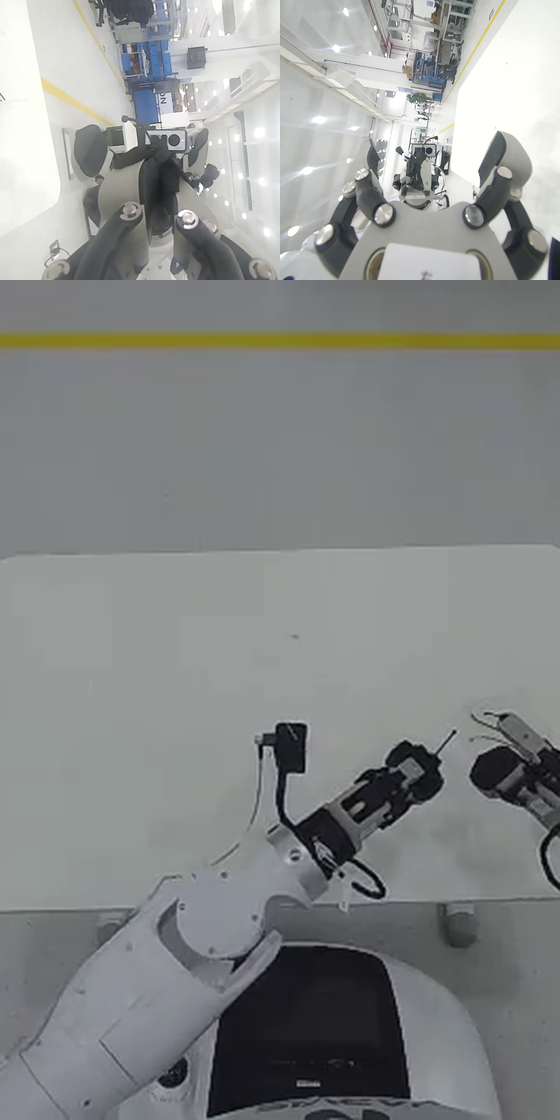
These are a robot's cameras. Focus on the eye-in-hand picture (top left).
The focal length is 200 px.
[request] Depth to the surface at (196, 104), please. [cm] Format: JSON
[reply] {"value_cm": 743.4}
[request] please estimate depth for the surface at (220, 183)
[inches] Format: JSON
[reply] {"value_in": 274.5}
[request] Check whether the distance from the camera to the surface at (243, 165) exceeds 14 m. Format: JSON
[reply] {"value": false}
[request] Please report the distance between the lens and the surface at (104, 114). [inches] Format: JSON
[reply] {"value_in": 144.1}
